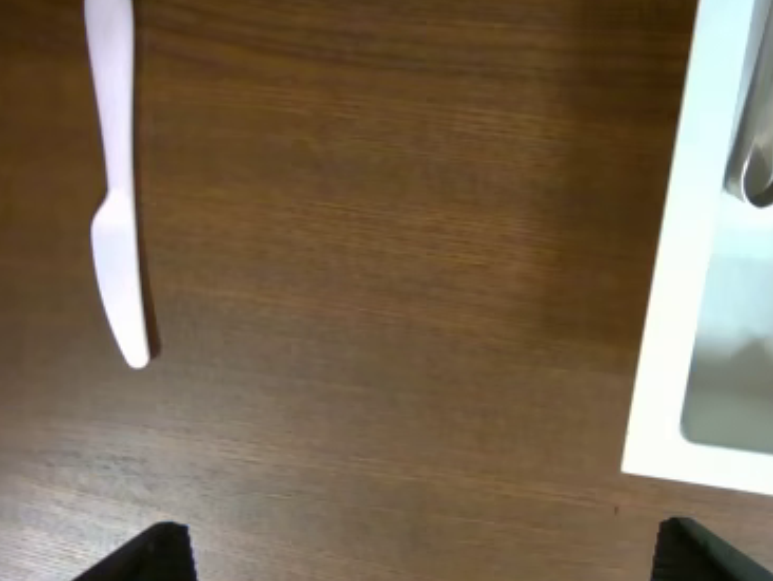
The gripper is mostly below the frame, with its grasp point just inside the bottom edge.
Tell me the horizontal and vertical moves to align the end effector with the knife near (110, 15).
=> 0.143 meters to the left / 0.058 meters up
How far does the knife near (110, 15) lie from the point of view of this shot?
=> ~0.305 meters
